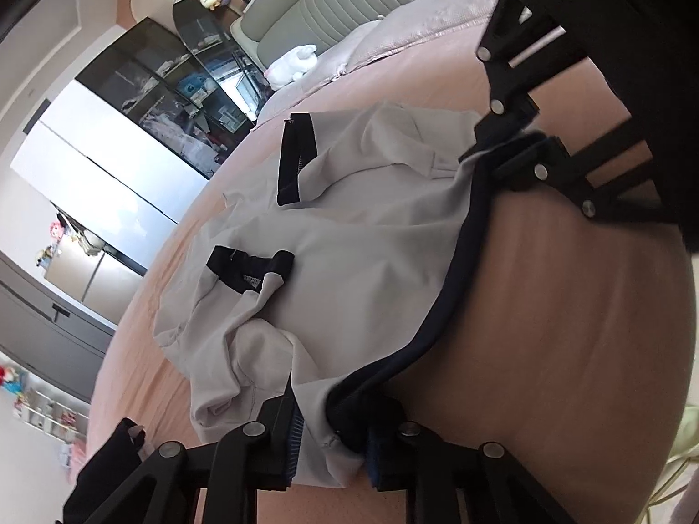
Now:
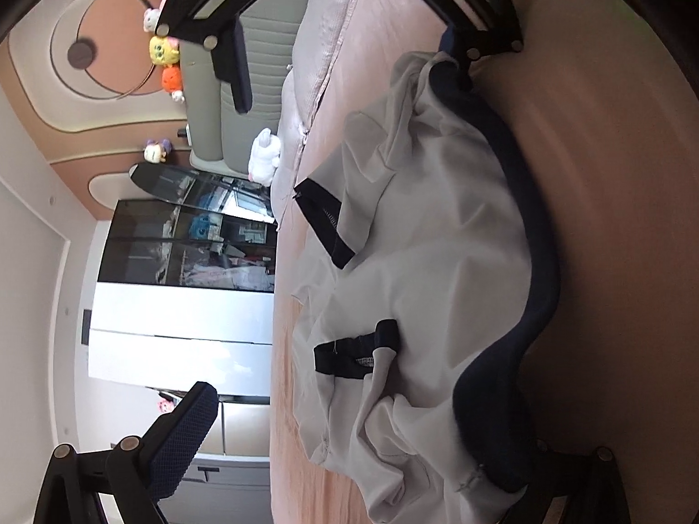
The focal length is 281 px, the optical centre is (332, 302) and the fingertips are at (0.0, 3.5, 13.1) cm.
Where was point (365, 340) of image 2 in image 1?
[258, 263]
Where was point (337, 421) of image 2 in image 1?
[200, 316]
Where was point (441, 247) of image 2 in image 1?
[372, 242]
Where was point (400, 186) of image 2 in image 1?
[376, 177]
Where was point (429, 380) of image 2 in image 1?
[307, 330]
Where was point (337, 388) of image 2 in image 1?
[215, 289]
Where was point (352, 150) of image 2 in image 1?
[370, 126]
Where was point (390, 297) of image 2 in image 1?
[304, 250]
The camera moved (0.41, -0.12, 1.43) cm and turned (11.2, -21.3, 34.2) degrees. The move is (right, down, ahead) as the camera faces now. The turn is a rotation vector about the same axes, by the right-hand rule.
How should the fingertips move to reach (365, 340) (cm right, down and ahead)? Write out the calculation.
Match in image 1: (258, 263)
Lens distortion: small
With the camera's turn undone = (258, 263) rotated by (-11.2, 21.3, -34.2) degrees = (366, 333)
Disparity in y = 333 - 340 = -7 px, too small to triangulate
Depth by eye ≈ 17.7 cm
Right of the camera = (x - centre x) · depth / focal length = (365 - 332) · 17.7 / 281 = 2.1 cm
Down from the camera = (y - centre y) · depth / focal length = (340 - 302) · 17.7 / 281 = 2.4 cm
From the fingertips = (right, down, depth) - fingertips = (2.1, 2.4, 17.7) - (0.0, 3.5, 13.1) = (2.1, -1.1, 4.6) cm
Between the fingers? no
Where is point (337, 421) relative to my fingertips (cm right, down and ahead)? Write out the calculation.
Match in image 1: (200, 316)
Lens distortion: too large to triangulate
Depth by eye ≈ 19.8 cm
Right of the camera ≈ 0.4 cm
Down from the camera ≈ 9.0 cm
From the fingertips = (right, down, depth) - fingertips = (0.4, 9.0, 19.8) - (0.0, 3.5, 13.1) = (0.4, 5.5, 6.7) cm
Between the fingers? no
